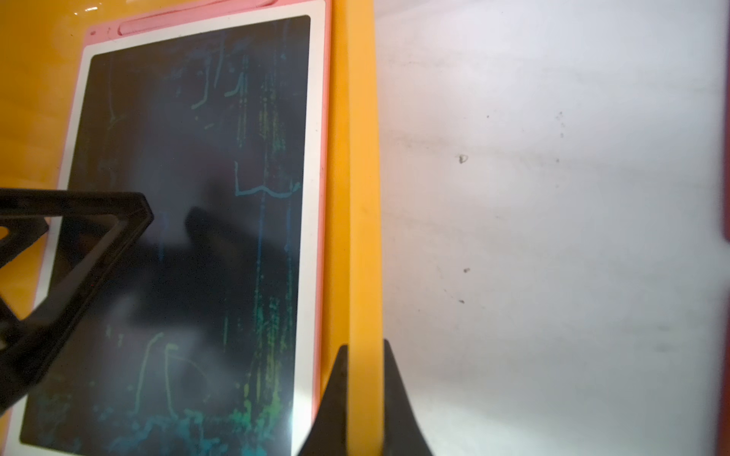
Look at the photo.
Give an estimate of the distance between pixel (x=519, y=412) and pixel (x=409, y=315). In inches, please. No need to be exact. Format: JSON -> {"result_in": 2}
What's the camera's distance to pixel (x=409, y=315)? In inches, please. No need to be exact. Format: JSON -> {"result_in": 5}
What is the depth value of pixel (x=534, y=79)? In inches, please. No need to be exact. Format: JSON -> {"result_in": 5}
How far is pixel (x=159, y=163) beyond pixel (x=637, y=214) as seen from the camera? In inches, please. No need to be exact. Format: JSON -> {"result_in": 1}
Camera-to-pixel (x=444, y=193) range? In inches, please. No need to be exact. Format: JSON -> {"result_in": 5}
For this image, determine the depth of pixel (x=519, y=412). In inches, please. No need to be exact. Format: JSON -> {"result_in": 4}
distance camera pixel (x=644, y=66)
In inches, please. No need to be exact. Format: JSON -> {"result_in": 5}
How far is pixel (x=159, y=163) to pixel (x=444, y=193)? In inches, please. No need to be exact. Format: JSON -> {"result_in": 6}
